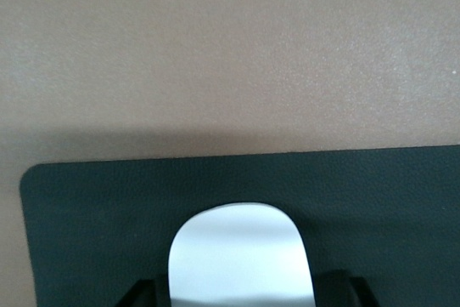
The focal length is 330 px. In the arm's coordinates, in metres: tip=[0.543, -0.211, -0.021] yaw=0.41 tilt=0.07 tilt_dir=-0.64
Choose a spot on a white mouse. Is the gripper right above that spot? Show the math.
White mouse: at (240, 275)
Spot straight below the gripper: (253, 284)
Error right in the image ≈ -0.004 m
Error up in the image ≈ 0.015 m
Image right, in the arm's axes = (cos(yaw), sin(yaw)) = (cos(0.41), sin(0.41)) = (0.917, 0.399)
Image up, in the arm's axes = (-sin(yaw), cos(yaw)) = (-0.399, 0.917)
Move = error right × image right + error up × image up = -0.004 × (0.917, 0.399) + 0.015 × (-0.399, 0.917) = (-0.010, 0.012) m
New position = tip + move = (0.543, -0.211) + (-0.010, 0.012) = (0.533, -0.199) m
Length of the move = √((-0.010)² + 0.012²) = 0.016 m
Lined up (within 0.02 m)? 0.016 < 0.02, so yes
